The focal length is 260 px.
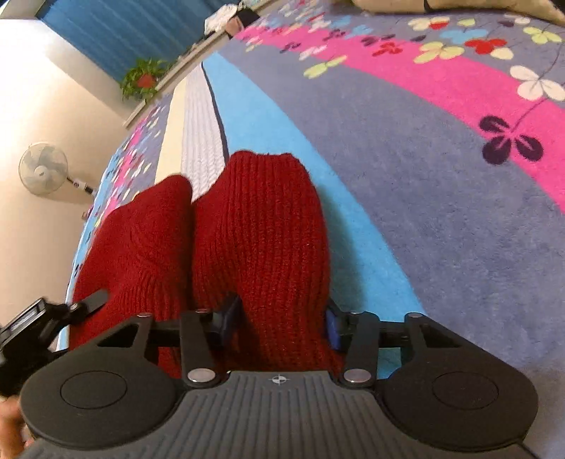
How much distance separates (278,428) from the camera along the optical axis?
4.1 cm

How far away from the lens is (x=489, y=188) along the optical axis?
140 mm

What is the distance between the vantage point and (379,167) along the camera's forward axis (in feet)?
0.674

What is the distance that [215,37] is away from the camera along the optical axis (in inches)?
56.61

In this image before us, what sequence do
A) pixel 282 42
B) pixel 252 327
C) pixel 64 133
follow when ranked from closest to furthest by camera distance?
pixel 252 327 < pixel 282 42 < pixel 64 133

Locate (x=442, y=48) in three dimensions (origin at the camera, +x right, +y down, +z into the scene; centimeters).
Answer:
(21.7, -25.0, 23.4)

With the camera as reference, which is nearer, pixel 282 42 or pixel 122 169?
pixel 282 42

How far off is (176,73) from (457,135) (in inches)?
78.92

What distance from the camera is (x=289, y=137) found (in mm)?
302

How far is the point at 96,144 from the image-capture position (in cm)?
164.2

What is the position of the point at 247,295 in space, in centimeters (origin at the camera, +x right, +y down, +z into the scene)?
(-1.6, 2.9, 12.8)

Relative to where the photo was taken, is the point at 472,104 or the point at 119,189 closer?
the point at 472,104

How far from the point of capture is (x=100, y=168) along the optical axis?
5.814ft

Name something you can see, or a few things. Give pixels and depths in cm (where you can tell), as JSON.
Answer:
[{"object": "standing fan", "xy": [42, 168]}, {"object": "potted plant", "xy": [142, 79], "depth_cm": 161.1}, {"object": "quilted bedspread", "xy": [423, 197], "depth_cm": 17.0}]

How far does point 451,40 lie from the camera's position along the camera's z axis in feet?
0.758

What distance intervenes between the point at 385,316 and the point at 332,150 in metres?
0.168

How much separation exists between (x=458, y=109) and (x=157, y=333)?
276 mm

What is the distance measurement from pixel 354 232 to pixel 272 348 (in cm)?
11.1
